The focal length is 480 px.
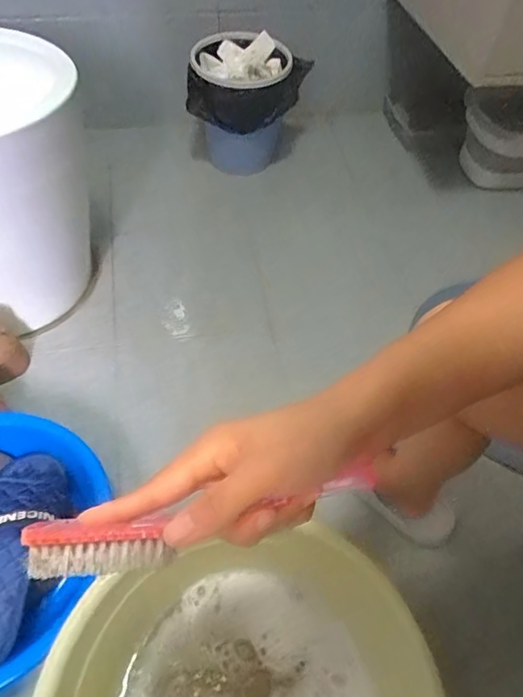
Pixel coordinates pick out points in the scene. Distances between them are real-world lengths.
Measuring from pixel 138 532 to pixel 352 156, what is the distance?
114.9 cm

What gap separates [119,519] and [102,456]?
536 millimetres

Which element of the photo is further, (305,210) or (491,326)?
(305,210)

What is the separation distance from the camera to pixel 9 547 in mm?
613

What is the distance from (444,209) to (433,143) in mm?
166

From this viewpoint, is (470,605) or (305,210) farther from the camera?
(305,210)

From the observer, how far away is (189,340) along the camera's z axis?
93.2 cm

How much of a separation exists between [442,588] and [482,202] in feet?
2.888

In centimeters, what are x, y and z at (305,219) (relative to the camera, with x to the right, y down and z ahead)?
(10.9, -32.0, 120.7)

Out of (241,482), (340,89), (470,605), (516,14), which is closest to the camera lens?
(241,482)

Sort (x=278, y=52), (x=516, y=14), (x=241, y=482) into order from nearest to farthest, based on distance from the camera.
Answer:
(x=241, y=482) < (x=516, y=14) < (x=278, y=52)

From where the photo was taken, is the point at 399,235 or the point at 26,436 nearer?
the point at 26,436

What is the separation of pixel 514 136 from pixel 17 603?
1176mm

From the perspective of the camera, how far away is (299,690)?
1.945ft

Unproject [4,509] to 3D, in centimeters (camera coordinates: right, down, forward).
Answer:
(-33.5, 21.0, 63.2)

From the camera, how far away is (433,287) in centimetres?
120.0

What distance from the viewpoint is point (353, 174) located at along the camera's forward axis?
120.5 cm

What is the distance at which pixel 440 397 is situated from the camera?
29.1cm

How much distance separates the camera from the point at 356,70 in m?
1.133

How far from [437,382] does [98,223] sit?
0.901m

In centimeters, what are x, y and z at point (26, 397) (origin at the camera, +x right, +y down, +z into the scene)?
(-39.2, 8.1, 80.7)

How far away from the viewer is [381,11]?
1.094 m

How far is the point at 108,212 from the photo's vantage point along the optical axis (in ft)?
3.431
